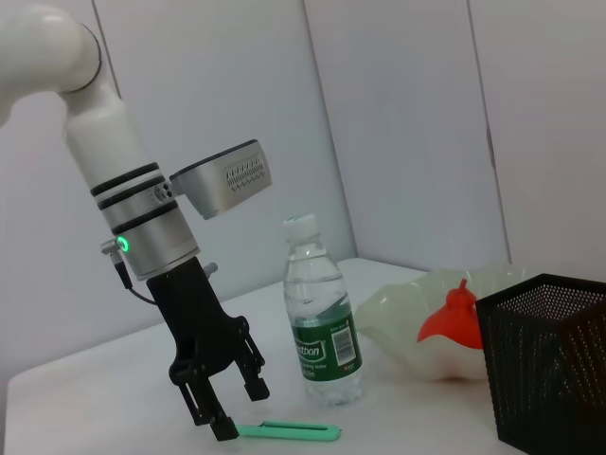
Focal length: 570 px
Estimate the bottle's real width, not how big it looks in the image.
59 mm
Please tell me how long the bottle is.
177 mm
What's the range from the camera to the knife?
498 mm
